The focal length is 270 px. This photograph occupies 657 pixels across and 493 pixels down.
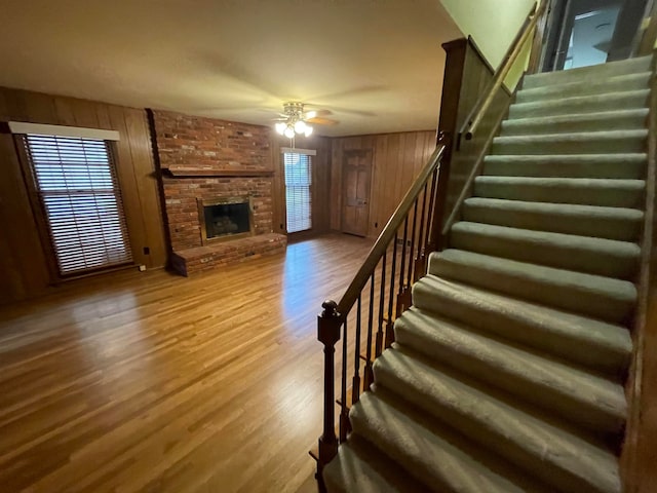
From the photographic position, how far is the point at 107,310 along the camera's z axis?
312 centimetres

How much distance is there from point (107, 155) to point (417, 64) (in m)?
3.95

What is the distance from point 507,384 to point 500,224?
1.13 meters

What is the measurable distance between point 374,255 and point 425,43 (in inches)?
58.3

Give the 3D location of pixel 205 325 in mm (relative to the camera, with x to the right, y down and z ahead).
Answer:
(-1286, 823, 2861)

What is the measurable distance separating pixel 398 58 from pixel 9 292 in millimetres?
4828

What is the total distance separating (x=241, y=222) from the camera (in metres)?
5.23

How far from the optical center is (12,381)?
6.93ft

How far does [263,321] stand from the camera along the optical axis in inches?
115

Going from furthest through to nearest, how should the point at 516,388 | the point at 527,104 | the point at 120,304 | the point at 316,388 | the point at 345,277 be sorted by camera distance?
the point at 345,277 → the point at 120,304 → the point at 527,104 → the point at 316,388 → the point at 516,388

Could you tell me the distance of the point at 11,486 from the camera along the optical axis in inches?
56.9

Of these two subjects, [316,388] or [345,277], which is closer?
[316,388]

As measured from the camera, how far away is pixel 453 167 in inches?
77.6

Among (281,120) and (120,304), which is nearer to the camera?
(120,304)

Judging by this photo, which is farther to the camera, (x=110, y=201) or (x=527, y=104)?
(x=110, y=201)

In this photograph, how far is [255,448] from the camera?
5.39ft

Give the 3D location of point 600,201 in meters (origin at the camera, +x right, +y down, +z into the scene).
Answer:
(1.73, -0.29, 1.74)

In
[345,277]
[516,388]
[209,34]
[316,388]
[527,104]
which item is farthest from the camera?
[345,277]

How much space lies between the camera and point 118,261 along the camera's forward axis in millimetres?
3939

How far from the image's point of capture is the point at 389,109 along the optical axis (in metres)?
3.65

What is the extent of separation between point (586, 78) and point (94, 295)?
5.93 metres

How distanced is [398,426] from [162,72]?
3127mm

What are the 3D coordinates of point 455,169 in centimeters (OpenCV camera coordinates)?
(93, -56, 200)
